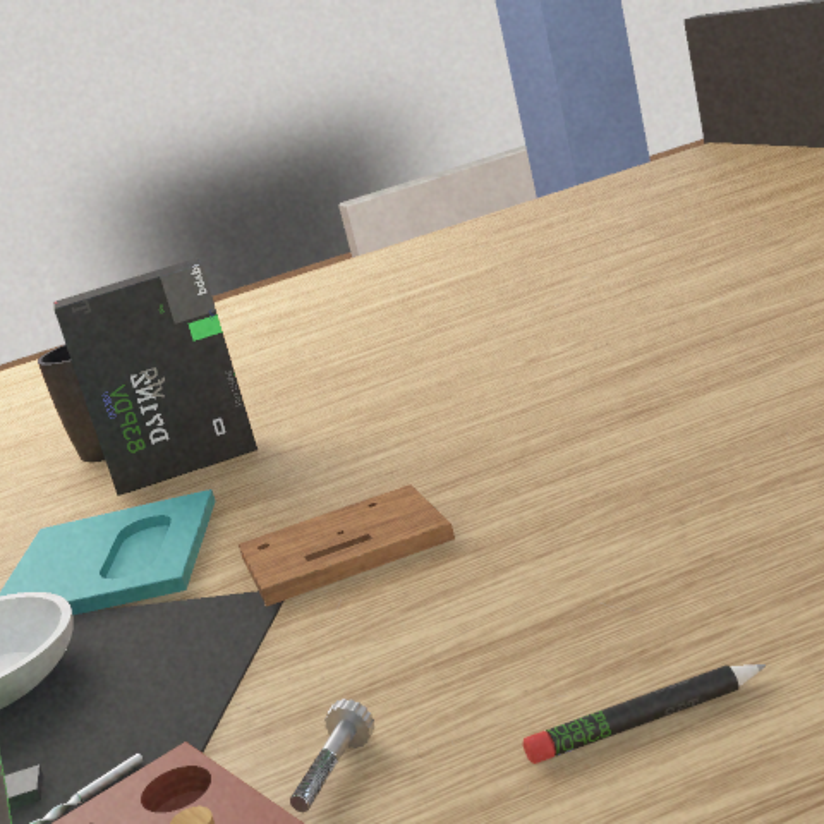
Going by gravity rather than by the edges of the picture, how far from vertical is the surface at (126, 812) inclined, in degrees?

90 degrees

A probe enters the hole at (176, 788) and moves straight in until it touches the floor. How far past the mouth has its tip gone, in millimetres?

12mm

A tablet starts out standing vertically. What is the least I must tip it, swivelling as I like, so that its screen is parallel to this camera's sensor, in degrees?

19 degrees

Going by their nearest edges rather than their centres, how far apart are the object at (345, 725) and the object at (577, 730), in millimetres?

62mm

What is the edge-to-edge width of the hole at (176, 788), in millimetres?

28mm

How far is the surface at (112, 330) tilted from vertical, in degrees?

0 degrees

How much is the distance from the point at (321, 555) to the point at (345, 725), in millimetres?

172mm

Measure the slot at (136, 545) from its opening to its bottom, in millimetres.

7mm

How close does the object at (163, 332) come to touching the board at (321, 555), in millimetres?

178mm

